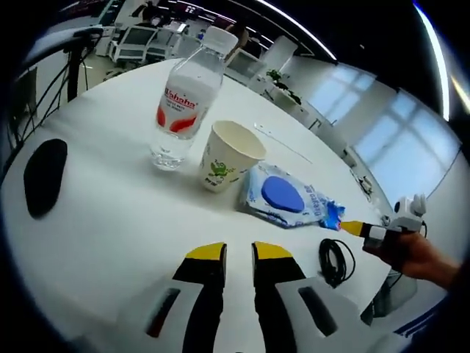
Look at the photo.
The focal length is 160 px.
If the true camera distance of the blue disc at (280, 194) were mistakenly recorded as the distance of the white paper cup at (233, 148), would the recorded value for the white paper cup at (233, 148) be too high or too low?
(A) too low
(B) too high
(B) too high
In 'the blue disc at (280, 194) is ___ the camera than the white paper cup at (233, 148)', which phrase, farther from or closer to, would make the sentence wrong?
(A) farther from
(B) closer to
(B) closer to
